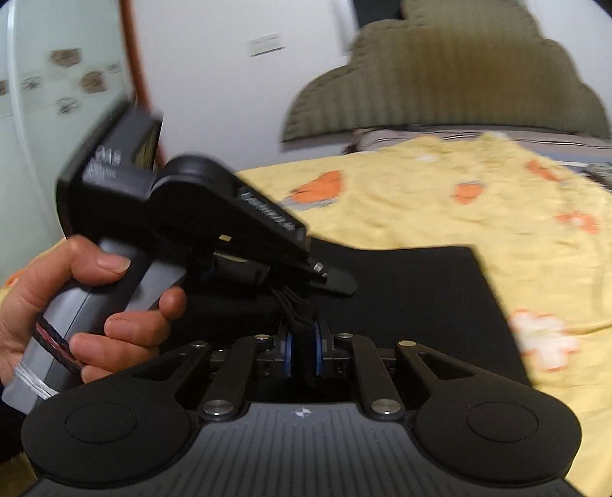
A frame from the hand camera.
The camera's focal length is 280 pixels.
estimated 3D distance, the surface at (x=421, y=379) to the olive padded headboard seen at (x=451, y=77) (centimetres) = 150.1
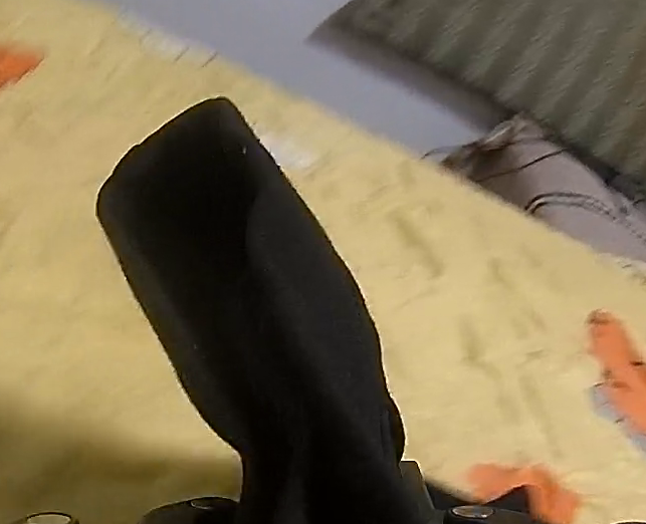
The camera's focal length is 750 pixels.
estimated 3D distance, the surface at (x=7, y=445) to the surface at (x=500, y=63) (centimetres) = 129.9
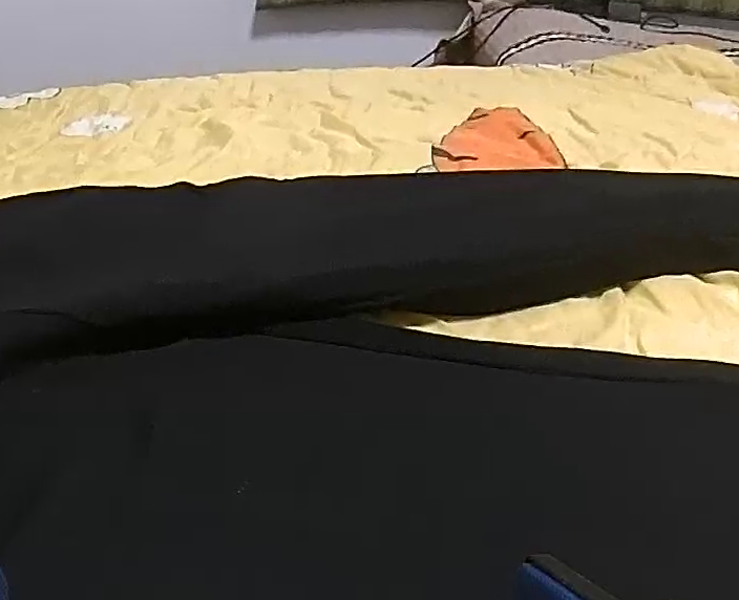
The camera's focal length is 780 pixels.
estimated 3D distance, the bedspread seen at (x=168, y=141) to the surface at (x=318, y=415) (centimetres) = 41.2
